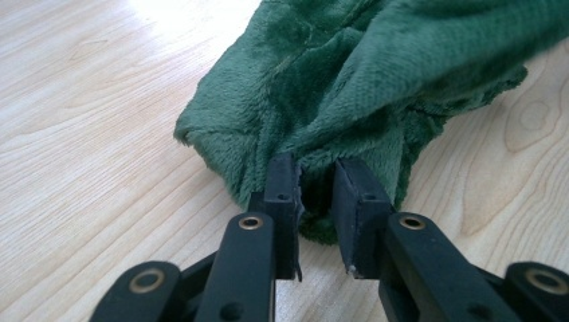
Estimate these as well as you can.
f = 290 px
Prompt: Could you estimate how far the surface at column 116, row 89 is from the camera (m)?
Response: 0.203

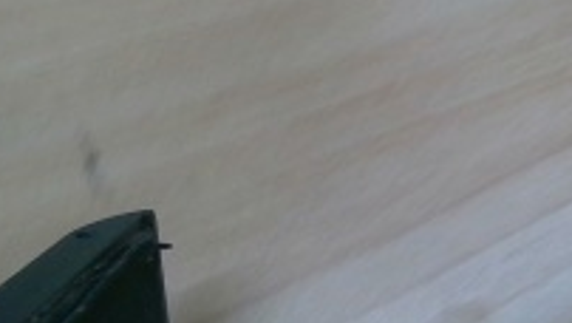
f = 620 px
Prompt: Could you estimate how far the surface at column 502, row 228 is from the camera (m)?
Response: 0.112

